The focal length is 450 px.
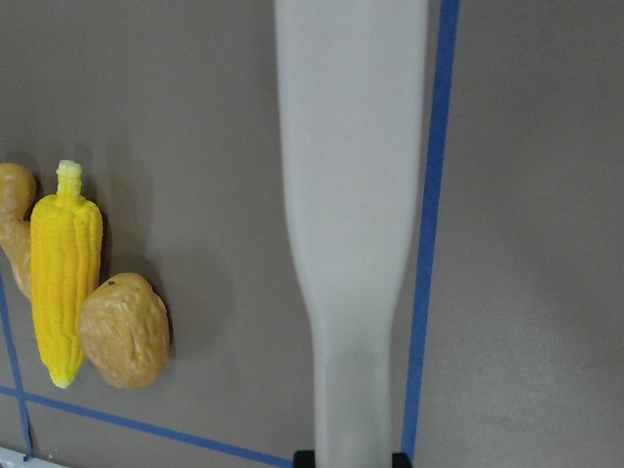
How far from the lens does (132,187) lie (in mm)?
354

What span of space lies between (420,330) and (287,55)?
0.248m

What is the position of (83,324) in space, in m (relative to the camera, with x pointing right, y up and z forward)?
(-0.174, -0.069, 0.341)

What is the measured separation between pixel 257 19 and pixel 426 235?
17.7 cm

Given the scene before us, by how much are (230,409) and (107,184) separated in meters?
0.213

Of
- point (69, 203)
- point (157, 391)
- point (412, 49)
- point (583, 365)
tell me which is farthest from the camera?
point (157, 391)

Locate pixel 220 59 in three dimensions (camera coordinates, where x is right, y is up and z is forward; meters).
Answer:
(-0.062, 0.116, 0.304)

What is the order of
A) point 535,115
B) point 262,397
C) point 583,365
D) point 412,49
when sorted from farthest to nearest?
1. point 262,397
2. point 583,365
3. point 535,115
4. point 412,49

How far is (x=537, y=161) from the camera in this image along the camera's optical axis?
264mm

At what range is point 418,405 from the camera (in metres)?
0.331

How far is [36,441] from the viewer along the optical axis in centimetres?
48.0

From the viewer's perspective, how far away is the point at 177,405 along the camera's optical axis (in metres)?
0.403

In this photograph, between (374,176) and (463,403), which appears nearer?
(374,176)

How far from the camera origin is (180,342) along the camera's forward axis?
0.383 meters

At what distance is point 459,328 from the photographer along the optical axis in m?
0.306

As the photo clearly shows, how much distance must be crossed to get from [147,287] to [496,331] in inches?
10.19

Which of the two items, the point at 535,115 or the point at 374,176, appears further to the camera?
the point at 535,115

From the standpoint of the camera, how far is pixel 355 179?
0.364 ft

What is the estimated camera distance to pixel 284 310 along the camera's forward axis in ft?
1.126

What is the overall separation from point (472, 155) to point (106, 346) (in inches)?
11.45

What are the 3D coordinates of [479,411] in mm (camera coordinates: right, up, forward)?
(117, -127, 318)

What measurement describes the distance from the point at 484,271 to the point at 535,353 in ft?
0.214

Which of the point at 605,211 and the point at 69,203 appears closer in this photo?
the point at 605,211
